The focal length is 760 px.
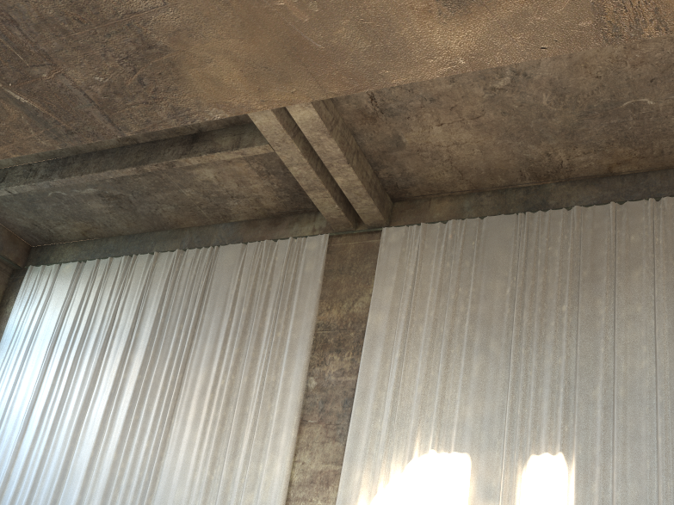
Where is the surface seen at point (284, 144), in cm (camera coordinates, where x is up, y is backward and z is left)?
(172, -1261, 84)

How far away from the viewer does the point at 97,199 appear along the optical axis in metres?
16.0

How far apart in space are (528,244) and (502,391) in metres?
2.60

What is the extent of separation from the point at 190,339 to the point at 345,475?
14.7 feet

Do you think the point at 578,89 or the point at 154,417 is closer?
the point at 578,89

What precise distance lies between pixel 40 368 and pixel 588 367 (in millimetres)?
10978

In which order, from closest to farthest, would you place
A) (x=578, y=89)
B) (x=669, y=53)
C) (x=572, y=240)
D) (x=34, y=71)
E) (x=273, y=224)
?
(x=34, y=71)
(x=669, y=53)
(x=578, y=89)
(x=572, y=240)
(x=273, y=224)

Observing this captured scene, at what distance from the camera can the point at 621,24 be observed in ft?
11.2

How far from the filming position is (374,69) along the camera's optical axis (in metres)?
3.92

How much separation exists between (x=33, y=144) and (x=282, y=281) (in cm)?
936

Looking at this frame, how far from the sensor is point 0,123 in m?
4.85

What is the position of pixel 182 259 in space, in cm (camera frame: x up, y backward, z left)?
(-16, -1576, 316)

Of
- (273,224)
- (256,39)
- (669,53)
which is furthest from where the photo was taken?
(273,224)

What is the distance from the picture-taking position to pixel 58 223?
1718 centimetres

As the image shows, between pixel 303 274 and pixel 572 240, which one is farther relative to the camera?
pixel 303 274

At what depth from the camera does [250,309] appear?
14275 millimetres

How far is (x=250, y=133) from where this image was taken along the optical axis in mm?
13027

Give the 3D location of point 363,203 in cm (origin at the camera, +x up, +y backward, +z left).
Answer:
(85, -1362, -48)

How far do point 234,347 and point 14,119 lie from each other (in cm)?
940

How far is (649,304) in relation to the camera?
1099 centimetres

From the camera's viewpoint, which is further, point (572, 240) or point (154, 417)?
point (154, 417)

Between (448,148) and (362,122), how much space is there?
1.50 m

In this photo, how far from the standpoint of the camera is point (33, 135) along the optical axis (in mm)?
4897
